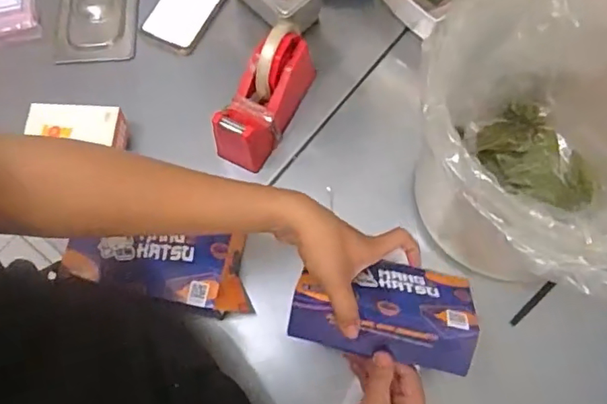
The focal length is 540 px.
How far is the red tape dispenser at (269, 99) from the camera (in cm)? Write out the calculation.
Opposite edges: (303, 37), (225, 161)
Physical size: about 18.0 cm
Size in pixels = sqrt((303 - 225)^2 + (161 - 37)^2) = 146 px
Distance from the camera = focal length * physical size / size in pixels = 540 * 18.0 / 146 = 66.6 cm
